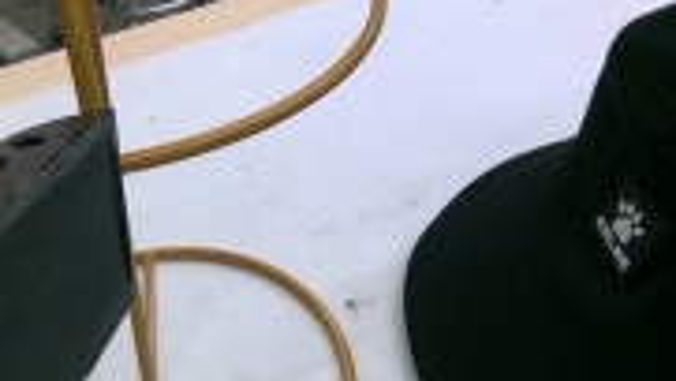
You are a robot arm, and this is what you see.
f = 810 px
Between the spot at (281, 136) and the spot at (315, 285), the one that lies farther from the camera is the spot at (281, 136).
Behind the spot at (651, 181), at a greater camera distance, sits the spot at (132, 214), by 0.14 metres.
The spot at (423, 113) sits 0.48 metres from the camera.
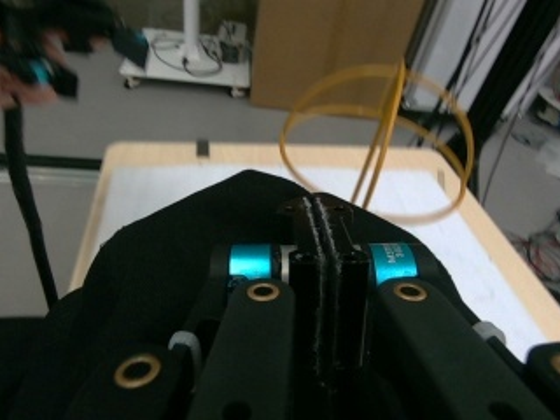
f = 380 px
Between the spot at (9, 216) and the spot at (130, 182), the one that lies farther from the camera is the spot at (9, 216).
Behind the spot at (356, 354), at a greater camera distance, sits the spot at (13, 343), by 0.37 metres.
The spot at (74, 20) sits 0.33 metres from the camera.
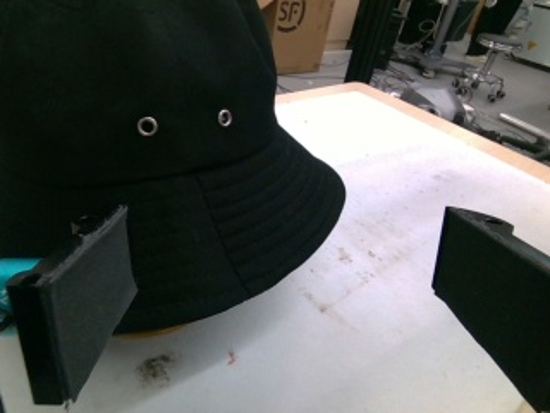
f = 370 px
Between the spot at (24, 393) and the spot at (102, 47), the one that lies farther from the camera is the spot at (24, 393).
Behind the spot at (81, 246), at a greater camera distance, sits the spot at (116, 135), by 0.09 metres.
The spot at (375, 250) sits 0.40 metres from the camera.
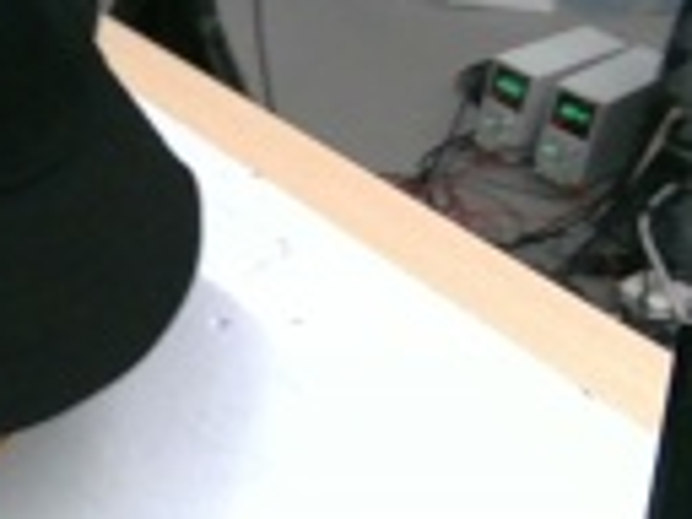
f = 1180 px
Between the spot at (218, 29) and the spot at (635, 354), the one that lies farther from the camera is the spot at (218, 29).
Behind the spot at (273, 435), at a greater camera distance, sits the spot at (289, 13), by 1.89 metres.
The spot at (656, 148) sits 1.67 metres from the camera.
